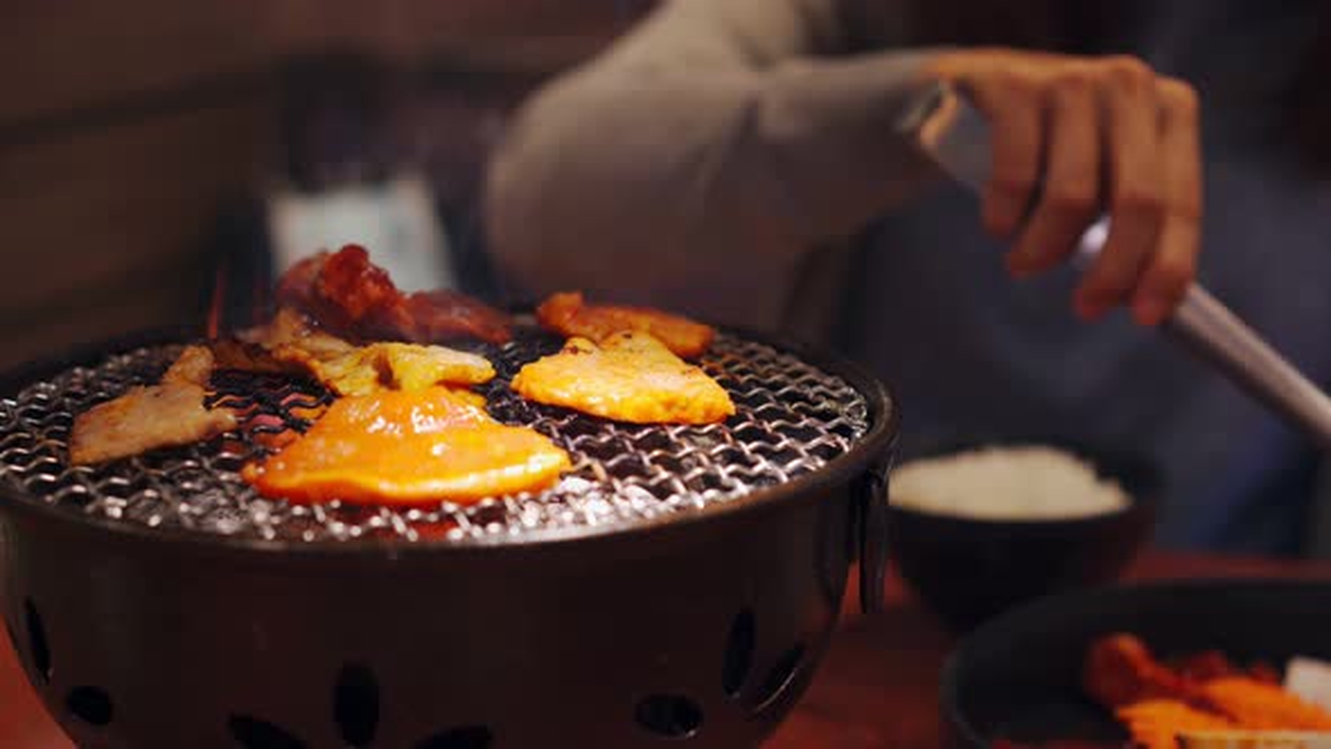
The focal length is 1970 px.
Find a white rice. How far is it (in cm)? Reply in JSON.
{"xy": [1007, 486], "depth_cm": 83.9}
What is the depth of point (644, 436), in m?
0.595
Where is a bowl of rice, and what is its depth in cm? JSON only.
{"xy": [1016, 522], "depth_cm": 76.9}
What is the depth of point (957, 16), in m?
0.995
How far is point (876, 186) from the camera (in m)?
0.929
